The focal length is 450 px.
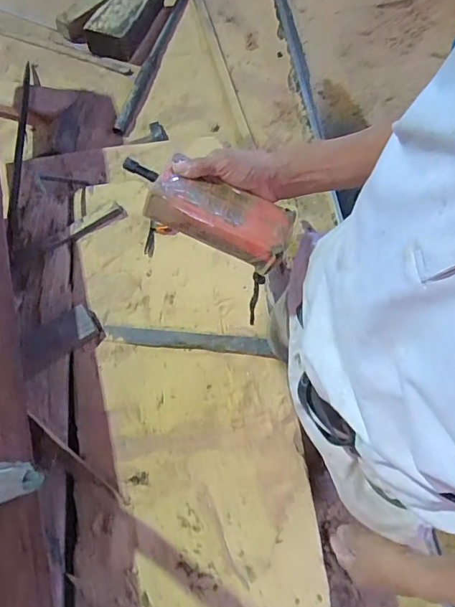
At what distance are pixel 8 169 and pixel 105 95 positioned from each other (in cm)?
57.7

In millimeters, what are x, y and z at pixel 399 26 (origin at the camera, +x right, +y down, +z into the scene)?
(768, -1249, 1893)

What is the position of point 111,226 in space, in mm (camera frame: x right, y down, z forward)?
(-322, -221, 1212)

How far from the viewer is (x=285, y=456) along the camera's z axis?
1.024 metres

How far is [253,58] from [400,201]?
1835mm

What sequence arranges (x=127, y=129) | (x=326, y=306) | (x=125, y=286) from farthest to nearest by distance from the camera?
(x=127, y=129), (x=125, y=286), (x=326, y=306)

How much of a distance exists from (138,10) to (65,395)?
5.428 feet

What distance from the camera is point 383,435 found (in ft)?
1.243

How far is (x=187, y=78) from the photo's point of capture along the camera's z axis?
181.3 cm

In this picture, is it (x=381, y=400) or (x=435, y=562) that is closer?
(x=381, y=400)

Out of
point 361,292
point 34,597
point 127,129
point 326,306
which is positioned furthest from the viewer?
point 127,129

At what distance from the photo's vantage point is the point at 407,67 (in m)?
1.844

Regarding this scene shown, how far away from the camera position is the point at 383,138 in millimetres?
494

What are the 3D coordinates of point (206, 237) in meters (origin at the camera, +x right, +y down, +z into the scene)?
(-0.025, -0.079, 0.510)

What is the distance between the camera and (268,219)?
0.525 metres

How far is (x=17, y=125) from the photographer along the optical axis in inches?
68.60

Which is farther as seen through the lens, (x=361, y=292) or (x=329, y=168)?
(x=329, y=168)

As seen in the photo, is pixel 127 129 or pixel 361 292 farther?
pixel 127 129

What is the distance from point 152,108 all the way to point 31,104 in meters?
0.516

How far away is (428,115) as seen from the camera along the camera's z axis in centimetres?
28.3

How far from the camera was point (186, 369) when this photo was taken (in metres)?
1.077

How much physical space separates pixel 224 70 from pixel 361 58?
0.591m

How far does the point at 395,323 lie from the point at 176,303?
2.798 feet
